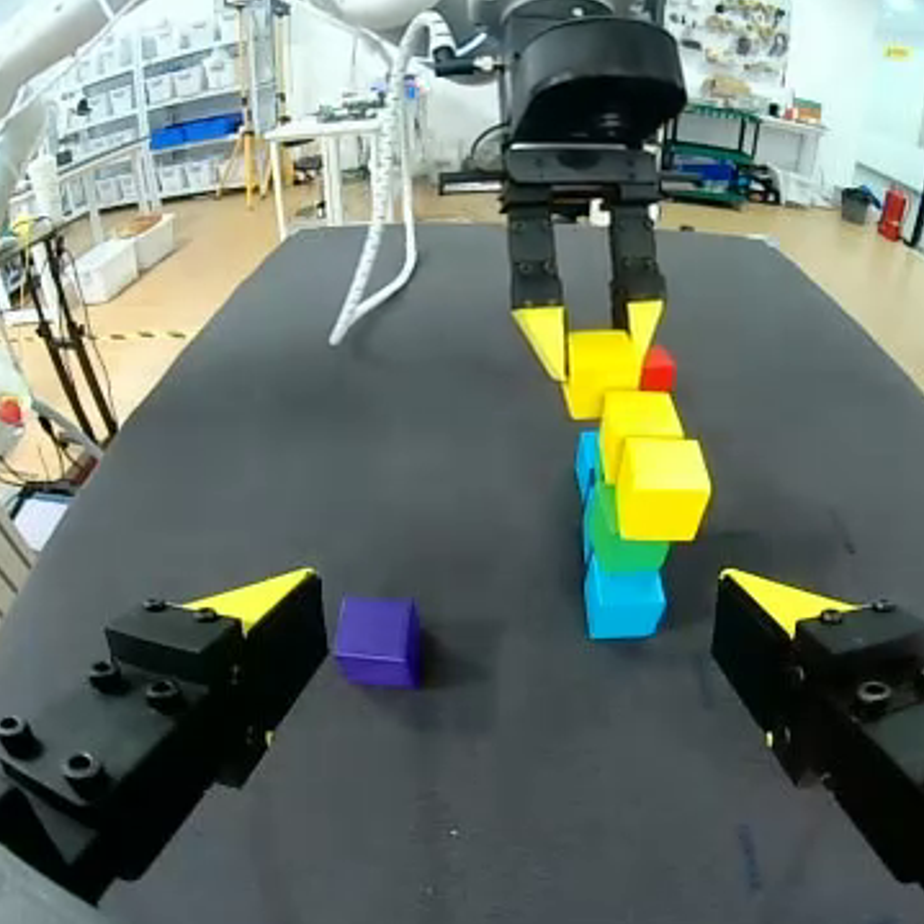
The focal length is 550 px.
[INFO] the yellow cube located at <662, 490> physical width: 3 cm.
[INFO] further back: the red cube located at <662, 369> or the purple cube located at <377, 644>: The red cube.
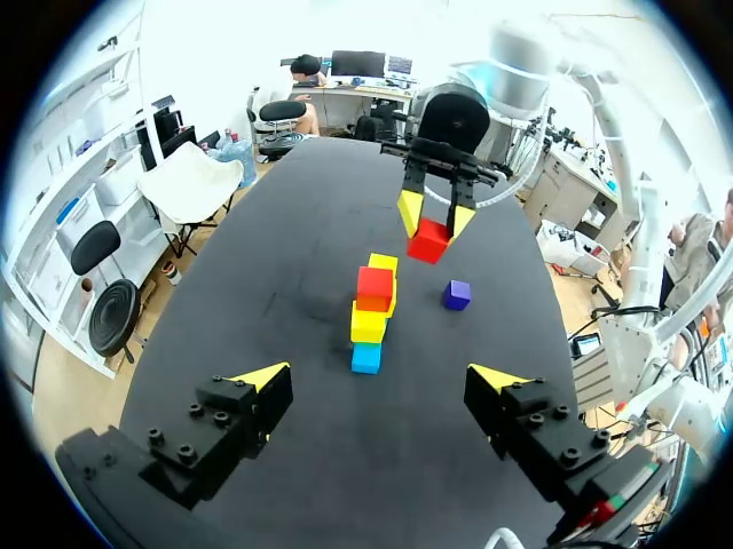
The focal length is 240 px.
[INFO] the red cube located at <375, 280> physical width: 3 cm.
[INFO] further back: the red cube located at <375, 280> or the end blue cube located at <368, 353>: The end blue cube.
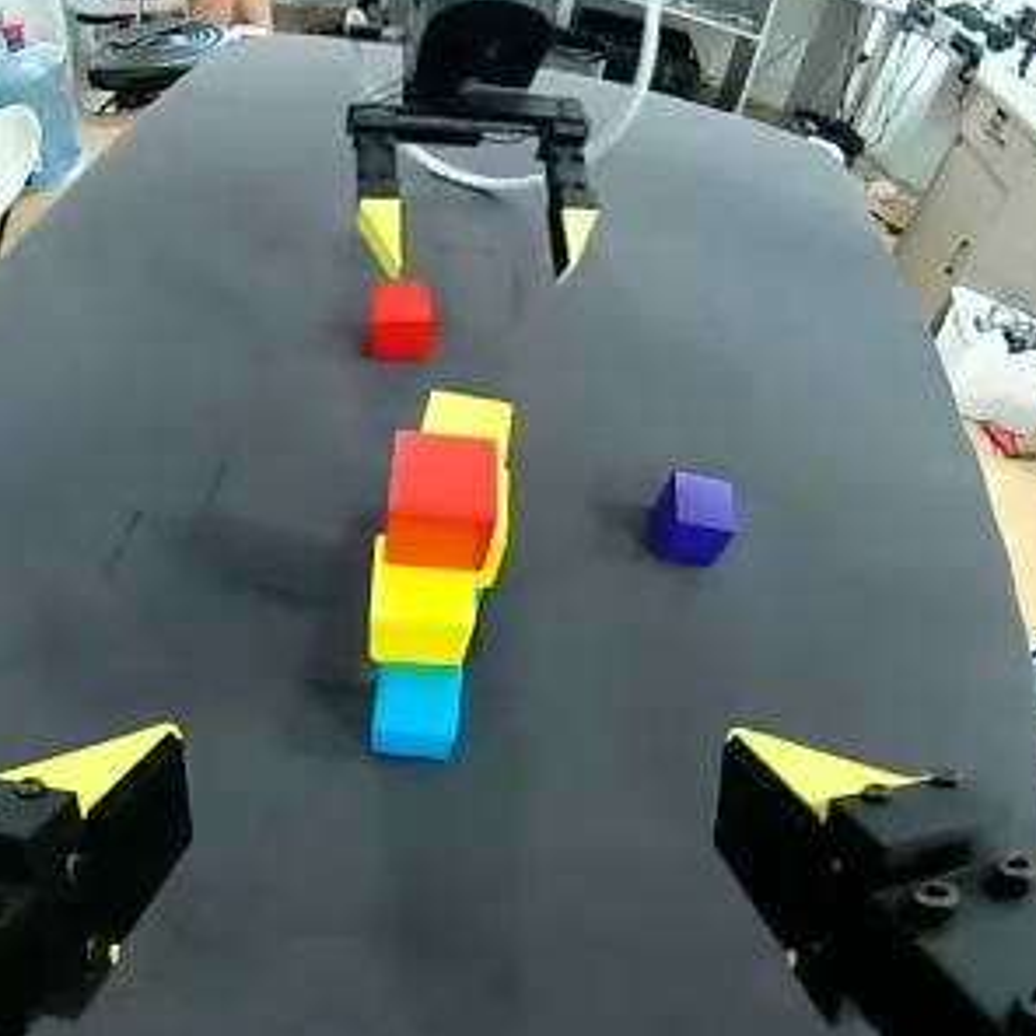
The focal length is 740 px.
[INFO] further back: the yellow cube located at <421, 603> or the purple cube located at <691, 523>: The purple cube.
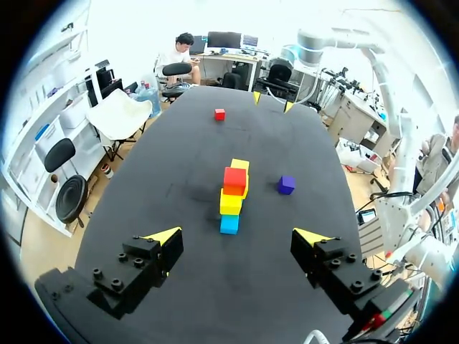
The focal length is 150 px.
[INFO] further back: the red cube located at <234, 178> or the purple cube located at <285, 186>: The purple cube.
